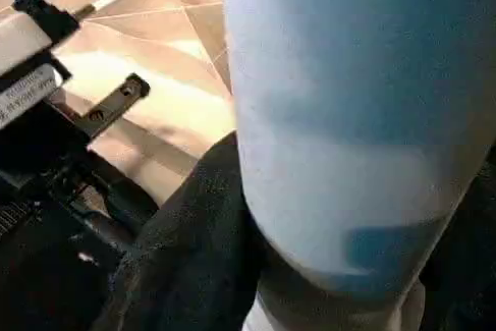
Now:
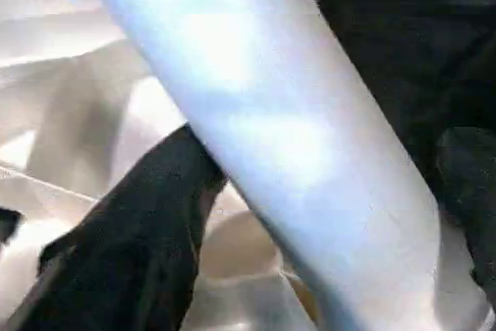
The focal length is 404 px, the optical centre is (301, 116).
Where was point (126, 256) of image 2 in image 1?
on the gripper
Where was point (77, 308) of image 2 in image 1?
on the gripper
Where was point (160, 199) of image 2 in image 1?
on the gripper
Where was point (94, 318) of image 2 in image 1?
on the gripper
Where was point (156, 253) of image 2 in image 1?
on the gripper
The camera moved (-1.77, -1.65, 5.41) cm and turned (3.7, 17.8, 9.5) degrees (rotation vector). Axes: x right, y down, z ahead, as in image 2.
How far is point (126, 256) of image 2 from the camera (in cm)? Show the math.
Same point in image 1: it moves with the camera, so can't triangulate
Estimated depth ~ 6.4 cm
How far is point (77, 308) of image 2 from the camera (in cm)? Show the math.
Same point in image 1: it moves with the camera, so can't triangulate
Estimated depth ~ 5.6 cm
